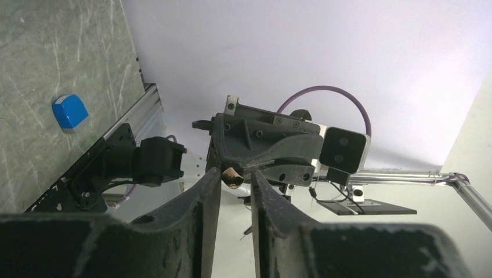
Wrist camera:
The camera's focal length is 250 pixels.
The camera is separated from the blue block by 14.9 inches.
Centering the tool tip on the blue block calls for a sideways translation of 10.3 inches left.
